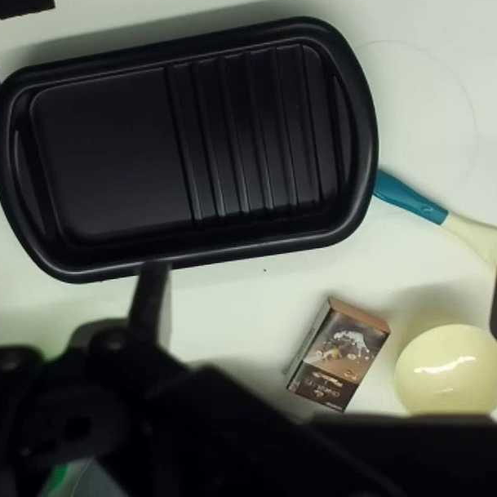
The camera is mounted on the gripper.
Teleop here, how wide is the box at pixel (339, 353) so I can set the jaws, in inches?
roughly 2.0 in

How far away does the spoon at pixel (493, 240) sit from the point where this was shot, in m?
The depth is 0.423 m.

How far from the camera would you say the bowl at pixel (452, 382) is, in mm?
About 447 mm from the camera.

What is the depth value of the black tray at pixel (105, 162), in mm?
Somewhere near 434 mm.

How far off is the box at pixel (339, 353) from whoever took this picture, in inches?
Estimated at 17.2 in.

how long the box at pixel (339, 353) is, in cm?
That's around 7.9 cm.

